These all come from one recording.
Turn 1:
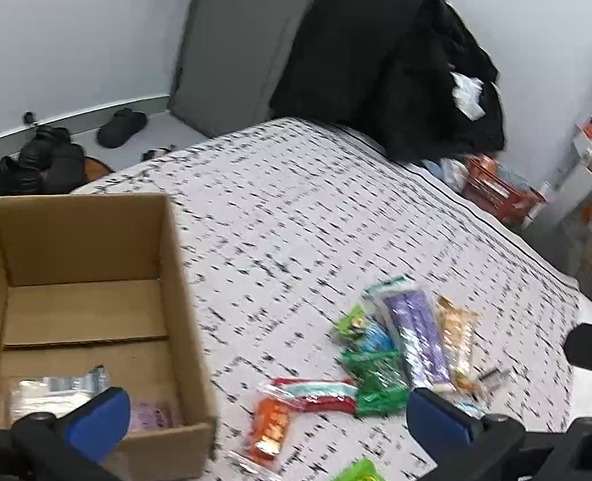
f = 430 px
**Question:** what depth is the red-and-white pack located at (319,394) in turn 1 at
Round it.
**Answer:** 31 cm

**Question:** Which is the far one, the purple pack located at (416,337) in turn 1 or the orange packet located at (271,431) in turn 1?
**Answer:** the purple pack

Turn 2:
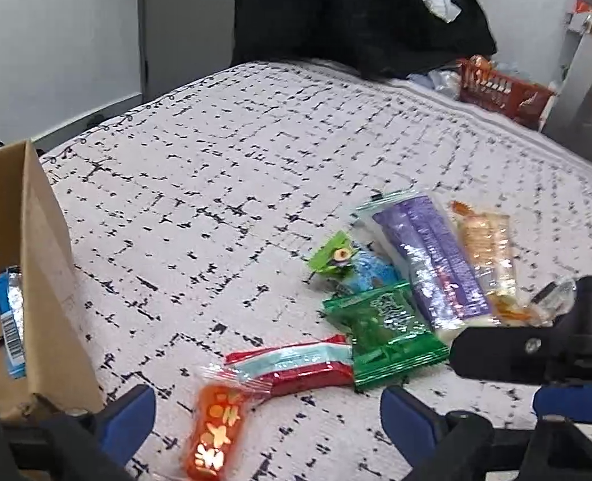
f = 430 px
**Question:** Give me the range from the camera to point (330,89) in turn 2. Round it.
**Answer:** 56 cm

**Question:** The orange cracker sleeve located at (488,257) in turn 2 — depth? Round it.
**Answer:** 27 cm

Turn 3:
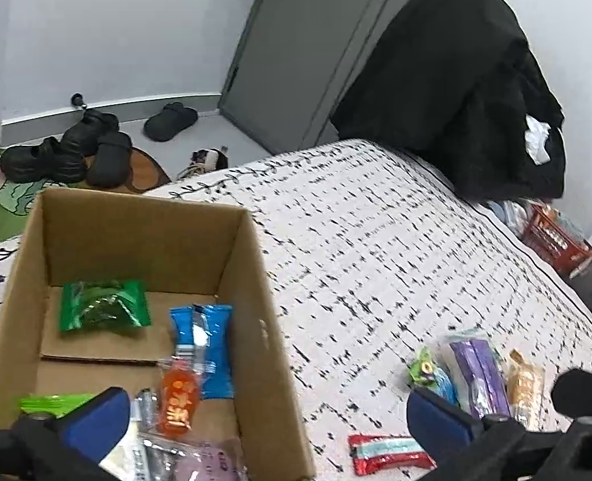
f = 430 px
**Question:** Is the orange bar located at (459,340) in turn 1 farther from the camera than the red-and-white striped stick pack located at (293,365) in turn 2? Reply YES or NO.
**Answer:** YES

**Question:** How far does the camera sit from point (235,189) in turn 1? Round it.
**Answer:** 53 cm

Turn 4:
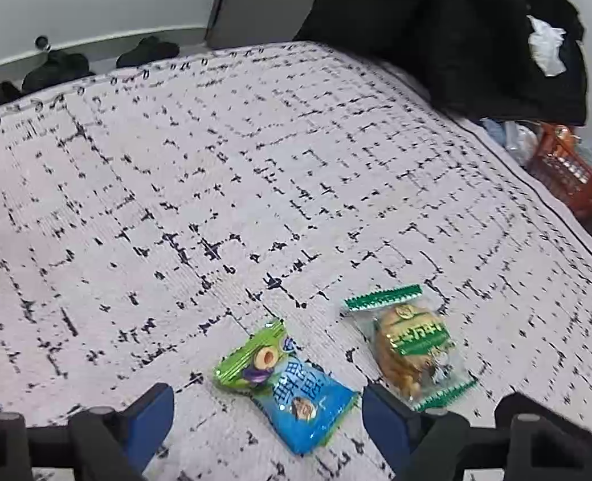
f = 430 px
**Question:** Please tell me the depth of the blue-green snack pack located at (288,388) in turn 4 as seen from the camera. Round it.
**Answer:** 20 cm

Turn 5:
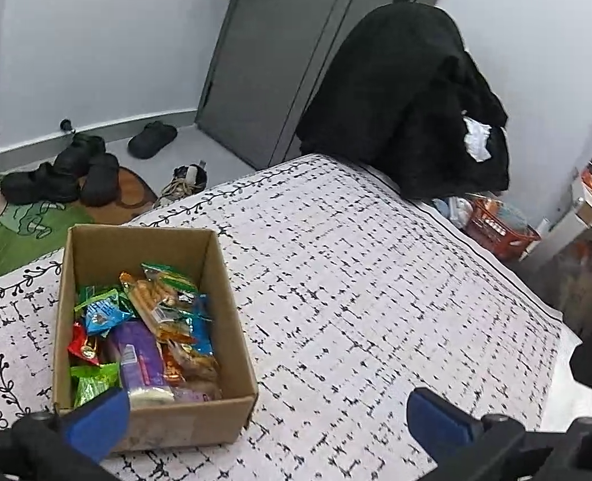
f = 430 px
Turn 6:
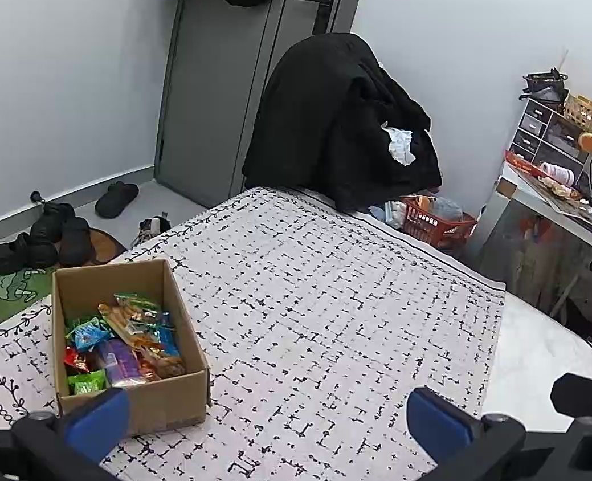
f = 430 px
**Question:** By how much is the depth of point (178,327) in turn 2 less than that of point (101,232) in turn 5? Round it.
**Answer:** 14 cm

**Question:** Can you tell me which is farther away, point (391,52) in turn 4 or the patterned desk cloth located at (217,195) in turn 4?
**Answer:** point (391,52) in turn 4

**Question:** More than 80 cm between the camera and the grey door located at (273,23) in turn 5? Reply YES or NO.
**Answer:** YES

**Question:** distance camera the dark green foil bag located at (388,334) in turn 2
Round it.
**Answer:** 21 cm

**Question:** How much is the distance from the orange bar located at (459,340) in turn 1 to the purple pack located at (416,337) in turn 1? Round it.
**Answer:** 6 cm

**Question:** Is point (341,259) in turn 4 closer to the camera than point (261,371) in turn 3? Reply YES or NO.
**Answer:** NO

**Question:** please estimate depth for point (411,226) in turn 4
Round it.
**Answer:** 34 cm

